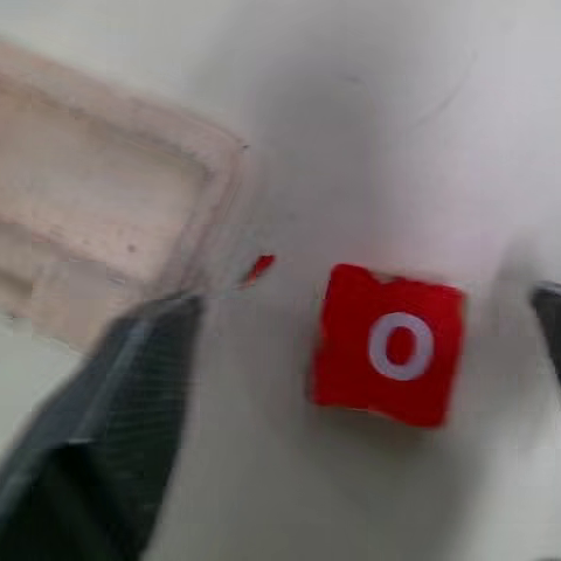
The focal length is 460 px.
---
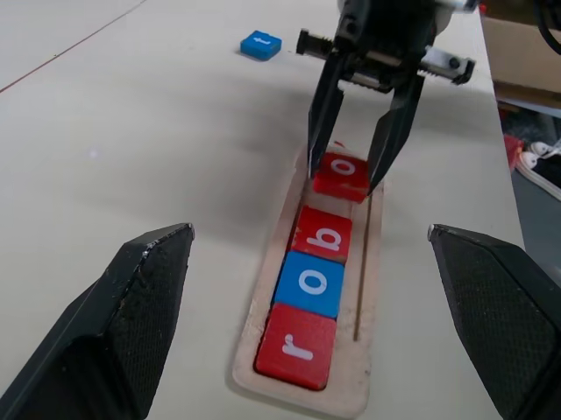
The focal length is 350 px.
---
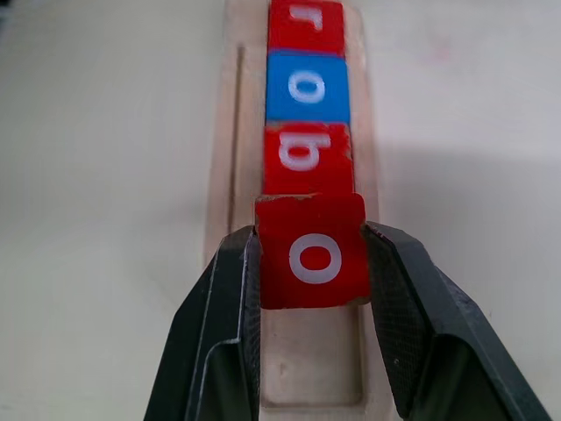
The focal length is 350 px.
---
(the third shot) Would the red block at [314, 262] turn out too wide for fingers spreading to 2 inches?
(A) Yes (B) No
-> (B)
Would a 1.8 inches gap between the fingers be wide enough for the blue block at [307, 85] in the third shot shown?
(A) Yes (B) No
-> (A)
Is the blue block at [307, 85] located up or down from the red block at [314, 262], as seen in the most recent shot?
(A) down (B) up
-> (B)
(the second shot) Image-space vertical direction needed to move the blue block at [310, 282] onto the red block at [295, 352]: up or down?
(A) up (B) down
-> (B)
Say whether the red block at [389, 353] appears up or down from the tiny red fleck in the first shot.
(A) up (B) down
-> (B)
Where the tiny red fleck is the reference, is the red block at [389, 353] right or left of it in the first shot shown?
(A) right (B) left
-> (A)
